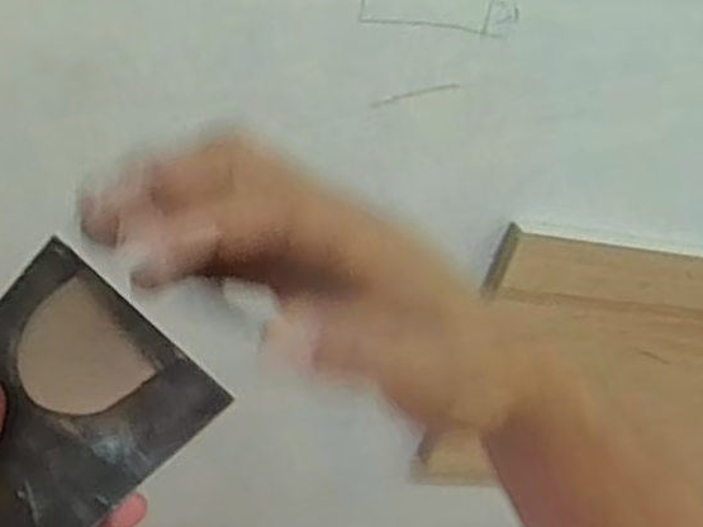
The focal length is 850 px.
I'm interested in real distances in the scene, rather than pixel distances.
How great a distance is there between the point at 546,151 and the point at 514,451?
0.286m

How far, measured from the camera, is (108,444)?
0.292 m

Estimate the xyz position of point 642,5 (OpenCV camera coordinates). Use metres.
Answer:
(0.184, -0.163, 0.559)

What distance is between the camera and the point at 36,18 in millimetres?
463

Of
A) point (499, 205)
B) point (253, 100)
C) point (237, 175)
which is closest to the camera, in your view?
point (237, 175)

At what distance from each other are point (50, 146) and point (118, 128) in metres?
0.041

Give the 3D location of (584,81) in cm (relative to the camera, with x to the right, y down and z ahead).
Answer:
(15.1, -11.8, 57.1)

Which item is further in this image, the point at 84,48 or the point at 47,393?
the point at 84,48

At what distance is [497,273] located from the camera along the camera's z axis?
1.997 ft

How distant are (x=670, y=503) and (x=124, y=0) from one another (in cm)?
37.4

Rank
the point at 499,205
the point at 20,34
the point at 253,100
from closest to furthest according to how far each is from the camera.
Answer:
1. the point at 20,34
2. the point at 253,100
3. the point at 499,205

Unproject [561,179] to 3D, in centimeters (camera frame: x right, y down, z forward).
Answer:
(14.3, -5.7, 59.5)

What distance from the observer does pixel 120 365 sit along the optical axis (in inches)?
11.68

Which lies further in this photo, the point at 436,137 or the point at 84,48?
the point at 436,137

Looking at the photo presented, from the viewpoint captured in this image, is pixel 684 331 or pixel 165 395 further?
pixel 684 331

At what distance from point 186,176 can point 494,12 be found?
31.5cm

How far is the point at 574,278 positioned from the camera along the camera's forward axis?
0.625m

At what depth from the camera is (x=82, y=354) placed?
11.83 inches

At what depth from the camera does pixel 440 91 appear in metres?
0.547

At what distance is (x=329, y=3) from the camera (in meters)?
0.502

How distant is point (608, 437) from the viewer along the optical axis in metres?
0.345

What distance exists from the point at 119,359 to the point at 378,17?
0.298 meters

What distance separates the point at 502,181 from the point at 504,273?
0.067m
